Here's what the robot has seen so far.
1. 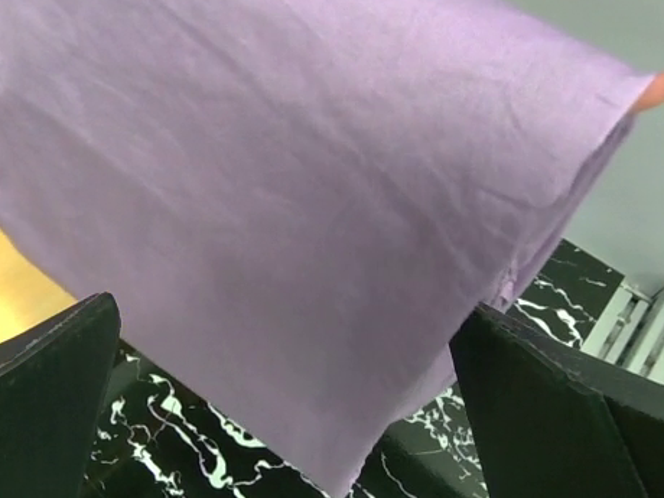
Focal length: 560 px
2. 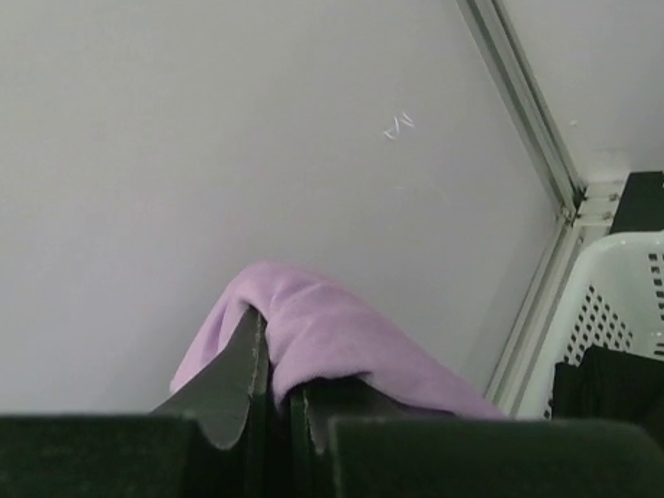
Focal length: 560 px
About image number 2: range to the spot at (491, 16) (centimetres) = 59.2
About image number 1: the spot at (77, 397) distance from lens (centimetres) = 12.1
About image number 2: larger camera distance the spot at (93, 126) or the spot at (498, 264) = spot at (498, 264)
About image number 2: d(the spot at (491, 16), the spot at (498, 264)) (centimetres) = 27.1
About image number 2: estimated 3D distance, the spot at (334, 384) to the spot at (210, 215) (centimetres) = 31.2
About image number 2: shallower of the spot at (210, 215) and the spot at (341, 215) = spot at (210, 215)
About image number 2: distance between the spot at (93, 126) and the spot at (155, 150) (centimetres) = 4.2
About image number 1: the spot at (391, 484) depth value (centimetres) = 48.0
